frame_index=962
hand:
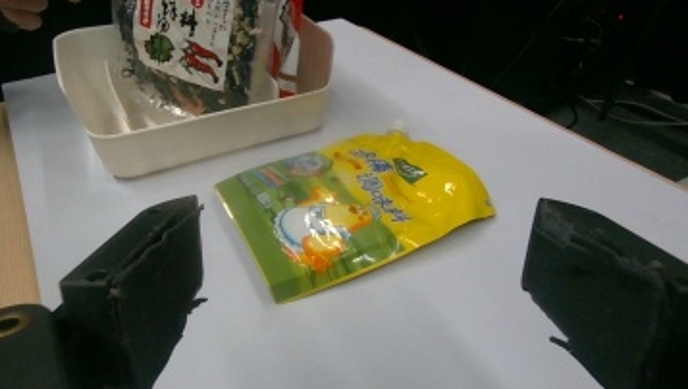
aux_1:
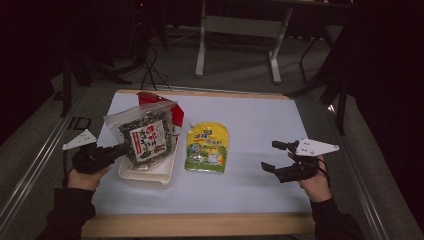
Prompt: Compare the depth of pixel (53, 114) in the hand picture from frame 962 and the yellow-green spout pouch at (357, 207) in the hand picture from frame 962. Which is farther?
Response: Pixel (53, 114) in the hand picture from frame 962.

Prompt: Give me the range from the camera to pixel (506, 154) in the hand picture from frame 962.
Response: Approx. 41.9 centimetres.

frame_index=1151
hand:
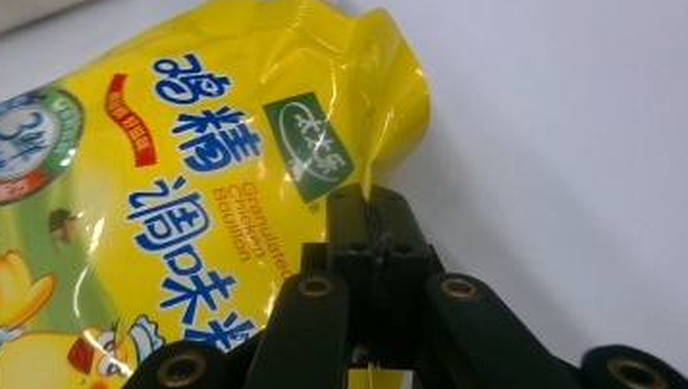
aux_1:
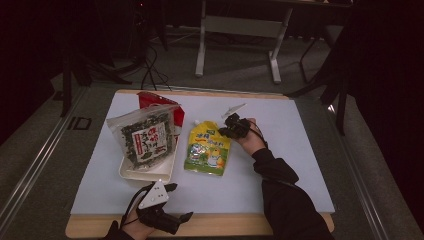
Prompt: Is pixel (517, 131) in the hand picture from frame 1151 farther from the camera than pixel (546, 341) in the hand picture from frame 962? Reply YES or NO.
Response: NO.

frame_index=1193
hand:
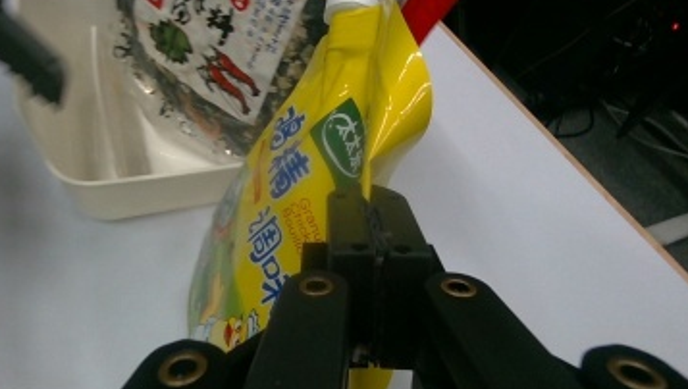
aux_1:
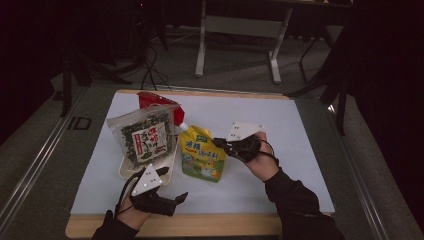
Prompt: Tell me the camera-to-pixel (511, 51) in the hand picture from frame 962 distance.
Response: Approx. 147.0 centimetres.

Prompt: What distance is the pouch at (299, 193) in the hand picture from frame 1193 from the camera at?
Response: Approx. 12.9 centimetres.

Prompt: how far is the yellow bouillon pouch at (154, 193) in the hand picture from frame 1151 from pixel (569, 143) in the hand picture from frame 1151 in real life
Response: Approx. 15.1 centimetres.

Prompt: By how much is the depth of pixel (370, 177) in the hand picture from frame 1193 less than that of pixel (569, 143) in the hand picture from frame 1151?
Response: 5.4 centimetres.

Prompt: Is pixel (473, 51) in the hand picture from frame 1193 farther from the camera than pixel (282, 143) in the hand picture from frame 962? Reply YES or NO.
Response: YES.

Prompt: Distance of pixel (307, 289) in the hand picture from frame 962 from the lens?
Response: Approx. 27.8 centimetres.

